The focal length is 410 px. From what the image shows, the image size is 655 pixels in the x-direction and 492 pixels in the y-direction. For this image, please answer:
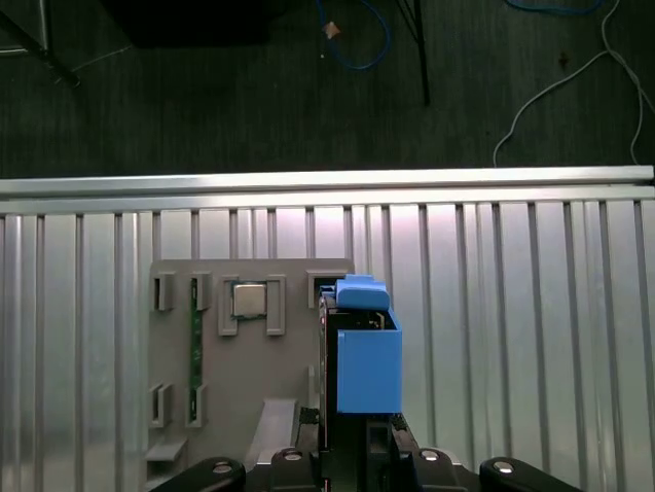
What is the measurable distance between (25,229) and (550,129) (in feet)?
4.620

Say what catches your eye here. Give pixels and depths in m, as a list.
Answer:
- disk [364, 359]: 0.118 m
- small chip [247, 300]: 0.398 m
- fixture [237, 359]: 0.403 m

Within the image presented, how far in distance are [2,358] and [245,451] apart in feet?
0.855

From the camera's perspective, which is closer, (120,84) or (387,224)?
(387,224)

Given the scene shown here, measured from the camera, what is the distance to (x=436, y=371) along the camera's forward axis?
417 mm

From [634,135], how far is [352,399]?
160.8cm

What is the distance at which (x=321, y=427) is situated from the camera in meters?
0.129

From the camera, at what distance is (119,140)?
4.090ft

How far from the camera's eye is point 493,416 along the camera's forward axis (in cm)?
41.5

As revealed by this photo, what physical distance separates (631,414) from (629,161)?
1.196 metres

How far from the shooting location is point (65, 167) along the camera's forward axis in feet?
4.057

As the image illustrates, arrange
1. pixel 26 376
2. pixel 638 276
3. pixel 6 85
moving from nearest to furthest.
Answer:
pixel 26 376
pixel 638 276
pixel 6 85

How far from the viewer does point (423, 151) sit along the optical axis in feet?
4.189

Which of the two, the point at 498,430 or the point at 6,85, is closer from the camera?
the point at 498,430

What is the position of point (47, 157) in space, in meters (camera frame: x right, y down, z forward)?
(-0.857, -0.269, 1.238)

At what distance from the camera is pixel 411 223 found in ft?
1.407

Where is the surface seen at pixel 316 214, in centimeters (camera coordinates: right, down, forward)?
(-1.2, -3.3, 42.5)

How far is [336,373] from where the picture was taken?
4.81 inches
